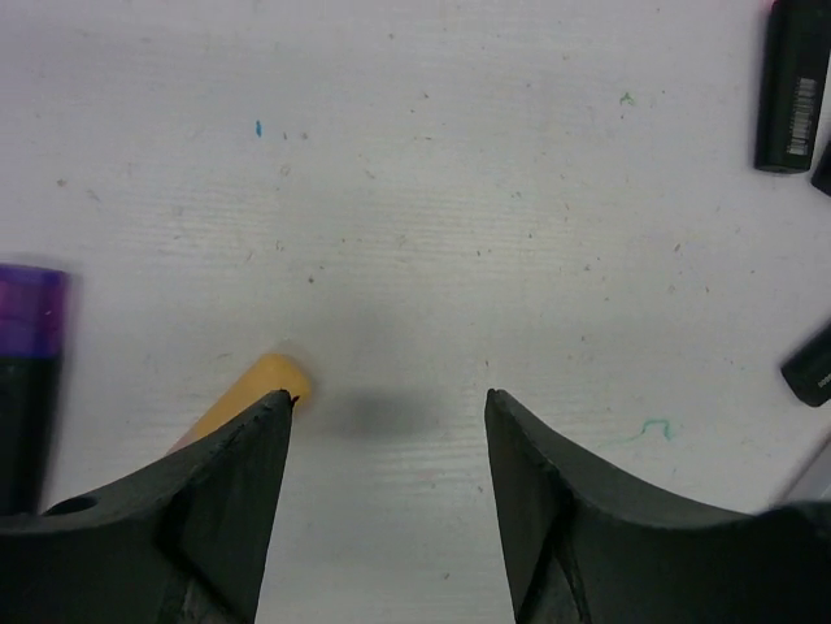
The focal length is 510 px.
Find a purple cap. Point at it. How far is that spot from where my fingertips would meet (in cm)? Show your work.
Where the fingertips would meet: pixel (395, 400), depth ≈ 14.8 cm
Purple cap: pixel (33, 293), depth ≈ 18.2 cm
Ahead = object depth − fingertip depth = 18.2 − 14.8 = 3.4 cm
Right of the fingertips ≈ -13.4 cm
Down from the fingertips ≈ -3.3 cm
Straight-line distance = √(ahead² + right² + down²) = √(3.4² + (-13.4)² + (-3.3)²) = 14.2 cm
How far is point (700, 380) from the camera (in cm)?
23.0
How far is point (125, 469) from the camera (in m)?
0.199
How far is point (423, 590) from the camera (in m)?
0.216
